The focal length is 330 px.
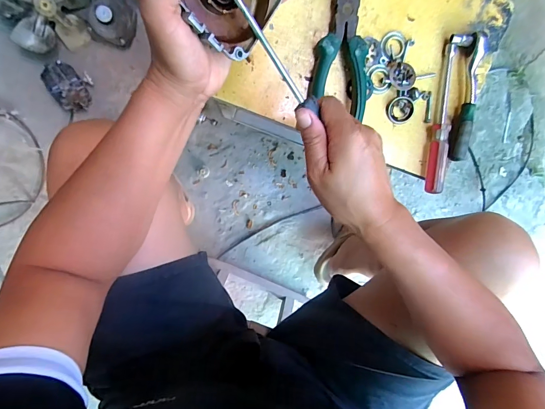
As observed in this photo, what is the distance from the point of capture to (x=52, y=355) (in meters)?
0.221

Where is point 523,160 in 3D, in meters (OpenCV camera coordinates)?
(0.697, -0.121, 0.883)

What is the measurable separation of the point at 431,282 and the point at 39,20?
0.852 meters

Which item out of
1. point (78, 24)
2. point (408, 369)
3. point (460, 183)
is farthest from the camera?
point (460, 183)

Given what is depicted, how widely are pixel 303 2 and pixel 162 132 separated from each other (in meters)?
0.229

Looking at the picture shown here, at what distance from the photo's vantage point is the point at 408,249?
0.950ft

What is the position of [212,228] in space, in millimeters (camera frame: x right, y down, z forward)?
(-144, 58, 818)

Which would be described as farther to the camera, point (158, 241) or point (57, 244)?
point (158, 241)

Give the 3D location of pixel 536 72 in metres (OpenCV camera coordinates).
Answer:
(0.739, -0.368, 0.888)

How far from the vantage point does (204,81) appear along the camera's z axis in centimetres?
26.8

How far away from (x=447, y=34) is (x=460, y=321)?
13.01 inches

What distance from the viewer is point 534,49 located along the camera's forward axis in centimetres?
87.7

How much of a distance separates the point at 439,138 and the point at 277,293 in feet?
1.852

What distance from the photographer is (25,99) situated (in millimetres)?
774

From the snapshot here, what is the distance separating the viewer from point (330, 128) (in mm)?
286

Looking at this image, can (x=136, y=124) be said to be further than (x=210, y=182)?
No

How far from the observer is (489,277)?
337 mm

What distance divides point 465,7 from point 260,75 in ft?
0.863

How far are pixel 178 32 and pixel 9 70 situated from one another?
759 mm

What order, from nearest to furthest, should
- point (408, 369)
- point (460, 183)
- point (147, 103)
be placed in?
1. point (147, 103)
2. point (408, 369)
3. point (460, 183)

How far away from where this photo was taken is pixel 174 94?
26.3 centimetres

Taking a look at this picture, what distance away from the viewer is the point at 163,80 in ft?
0.846

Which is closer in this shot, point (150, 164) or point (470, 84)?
point (150, 164)
